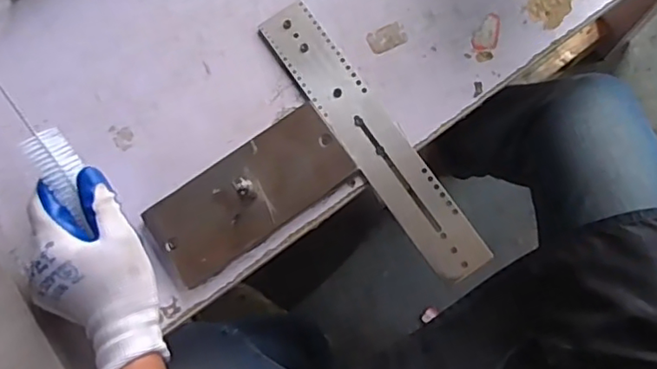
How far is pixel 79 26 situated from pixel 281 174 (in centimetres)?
25.8

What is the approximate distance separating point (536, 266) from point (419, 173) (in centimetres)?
17.3

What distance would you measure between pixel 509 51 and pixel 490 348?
302mm

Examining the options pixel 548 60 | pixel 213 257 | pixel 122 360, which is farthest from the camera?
pixel 548 60

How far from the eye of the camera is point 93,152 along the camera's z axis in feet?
1.80

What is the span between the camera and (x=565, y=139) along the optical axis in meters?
0.59

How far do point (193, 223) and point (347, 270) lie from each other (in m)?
0.68

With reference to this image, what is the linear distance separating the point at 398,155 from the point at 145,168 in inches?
9.12

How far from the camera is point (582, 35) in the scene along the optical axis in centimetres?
109.6

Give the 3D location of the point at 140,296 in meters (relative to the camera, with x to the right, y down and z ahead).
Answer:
(-0.146, 0.087, 0.473)

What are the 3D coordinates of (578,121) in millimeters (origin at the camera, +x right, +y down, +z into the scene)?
(261, -66, 579)

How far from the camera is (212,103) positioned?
1.793ft

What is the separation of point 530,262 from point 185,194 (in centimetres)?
34.5

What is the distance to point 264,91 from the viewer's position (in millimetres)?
544

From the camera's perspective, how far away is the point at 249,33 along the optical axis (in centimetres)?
55.4

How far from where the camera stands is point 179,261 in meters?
0.52

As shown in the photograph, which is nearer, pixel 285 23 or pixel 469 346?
pixel 285 23

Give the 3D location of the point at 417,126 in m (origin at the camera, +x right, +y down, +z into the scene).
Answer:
(0.081, -0.053, 0.518)

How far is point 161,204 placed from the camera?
0.53m

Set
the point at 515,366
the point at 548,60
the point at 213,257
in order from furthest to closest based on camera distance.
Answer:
the point at 548,60, the point at 515,366, the point at 213,257

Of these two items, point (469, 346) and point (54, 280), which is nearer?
point (54, 280)

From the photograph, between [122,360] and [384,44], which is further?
[384,44]

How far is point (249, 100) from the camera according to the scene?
54.3 cm
